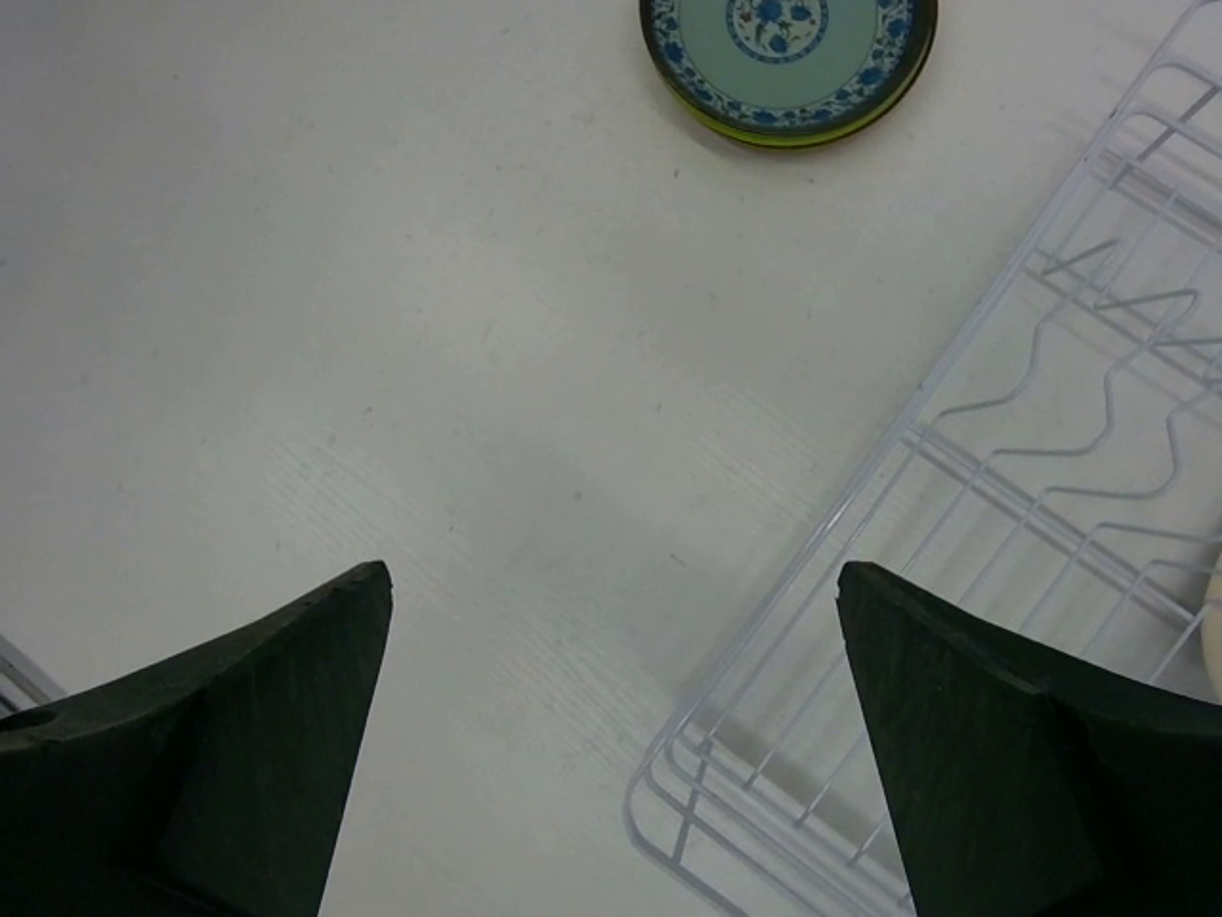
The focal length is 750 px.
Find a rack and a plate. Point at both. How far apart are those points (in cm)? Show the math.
Rack: at (1041, 488), depth ~ 37.8 cm
Plate: at (774, 71), depth ~ 39.3 cm
Gap in the image plane ~ 25.6 cm
Depth gap = 39.3 - 37.8 = 1.5 cm
Straight-line distance = sqrt(gap in the image plane**2 + depth gap**2) = sqrt(25.6**2 + 1.5**2) = 25.6 cm
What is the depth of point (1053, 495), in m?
0.378
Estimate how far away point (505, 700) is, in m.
0.399
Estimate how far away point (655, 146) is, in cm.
41.3
